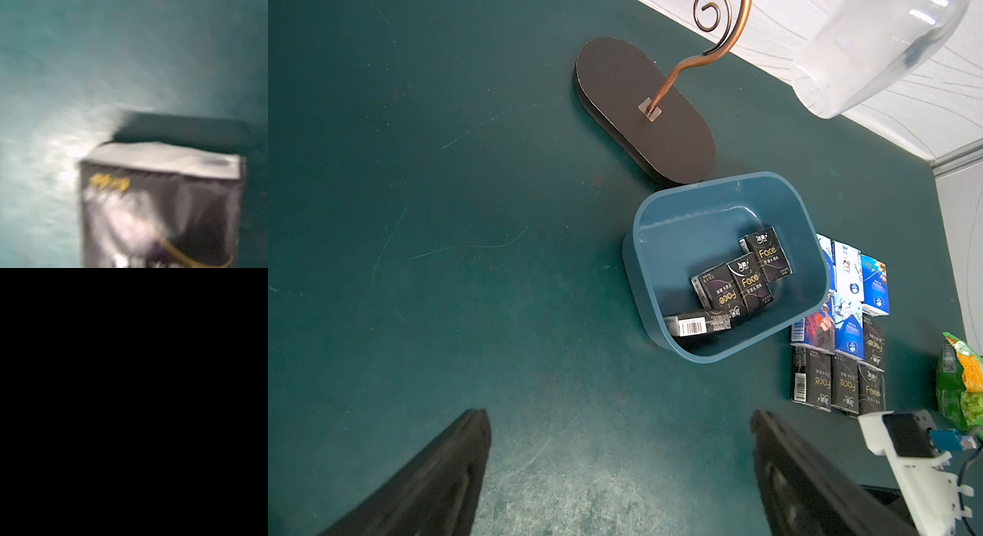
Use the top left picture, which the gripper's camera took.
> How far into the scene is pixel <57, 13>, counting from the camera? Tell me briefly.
Pixel <57, 13> sits about 11.4 cm away.
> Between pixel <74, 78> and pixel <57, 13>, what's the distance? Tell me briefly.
That's roughly 2.0 cm.
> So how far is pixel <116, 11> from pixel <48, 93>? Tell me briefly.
Around 3.5 cm.
